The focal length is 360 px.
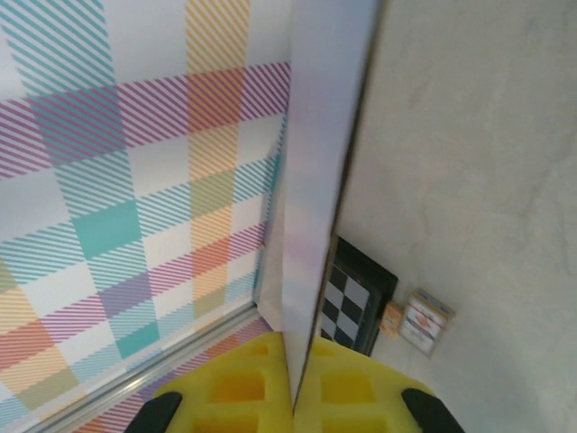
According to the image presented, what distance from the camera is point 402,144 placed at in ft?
1.415

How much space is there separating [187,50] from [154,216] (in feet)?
0.862

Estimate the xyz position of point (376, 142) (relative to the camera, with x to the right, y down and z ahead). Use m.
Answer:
(0.120, -0.097, 0.461)

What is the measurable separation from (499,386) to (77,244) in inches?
23.59

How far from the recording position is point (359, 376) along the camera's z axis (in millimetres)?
69

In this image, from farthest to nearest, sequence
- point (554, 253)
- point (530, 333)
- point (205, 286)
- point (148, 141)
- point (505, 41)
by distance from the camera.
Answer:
1. point (205, 286)
2. point (148, 141)
3. point (530, 333)
4. point (554, 253)
5. point (505, 41)

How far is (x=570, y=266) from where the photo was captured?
335 millimetres

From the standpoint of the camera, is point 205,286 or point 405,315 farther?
point 205,286

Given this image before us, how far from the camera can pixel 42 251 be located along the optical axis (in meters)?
0.476

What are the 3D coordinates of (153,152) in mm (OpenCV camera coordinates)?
(-181, -90, 490)

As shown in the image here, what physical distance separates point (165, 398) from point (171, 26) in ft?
1.416

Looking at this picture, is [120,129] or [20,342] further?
[20,342]

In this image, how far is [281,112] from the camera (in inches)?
23.45

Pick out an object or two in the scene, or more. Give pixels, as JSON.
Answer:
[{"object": "paper box", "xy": [315, 180]}]

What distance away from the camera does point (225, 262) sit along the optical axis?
2.582 ft

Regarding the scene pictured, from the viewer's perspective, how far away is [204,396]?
0.205 ft

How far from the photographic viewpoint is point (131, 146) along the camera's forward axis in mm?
462

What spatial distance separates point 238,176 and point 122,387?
0.568m
